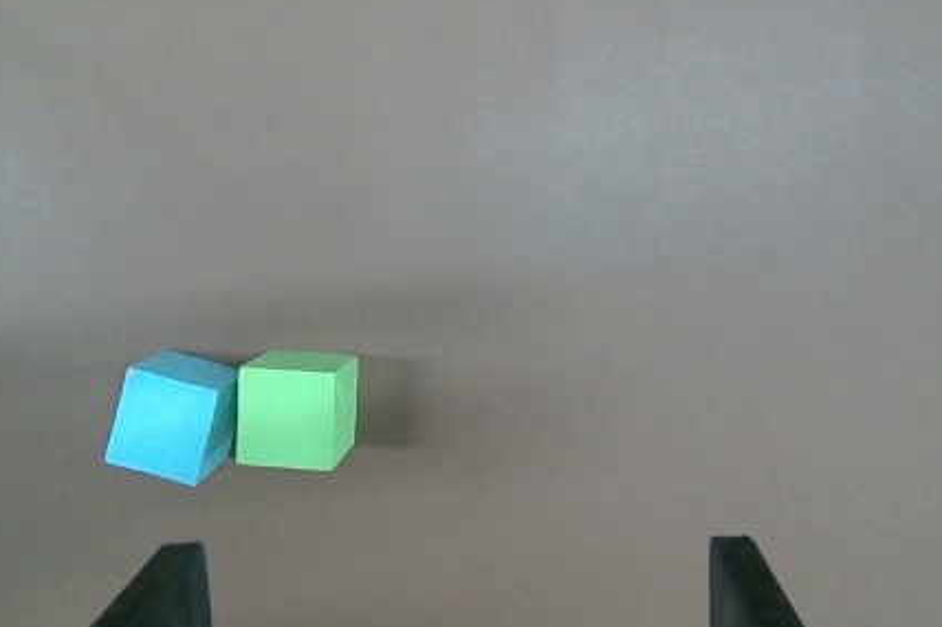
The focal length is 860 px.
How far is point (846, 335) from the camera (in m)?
0.568
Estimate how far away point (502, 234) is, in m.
0.568
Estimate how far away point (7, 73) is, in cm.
56.8
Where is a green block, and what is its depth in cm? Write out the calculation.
Position in the image: (296, 392)
Endpoints: (294, 466), (299, 352)
Apparent size = sqrt((299 - 294)^2 + (466 - 352)^2) = 114 px
Real size ≈ 7.1 cm
Depth = focal length * real size / apparent size = 860 * 7.1 / 114 = 53.6 cm
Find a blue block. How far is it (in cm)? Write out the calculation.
Position in the image: (172, 430)
Endpoints: (161, 475), (194, 356)
Apparent size = sqrt((194 - 161)^2 + (475 - 356)^2) = 123 px
Real size ≈ 7.7 cm
Depth = focal length * real size / apparent size = 860 * 7.7 / 123 = 53.8 cm
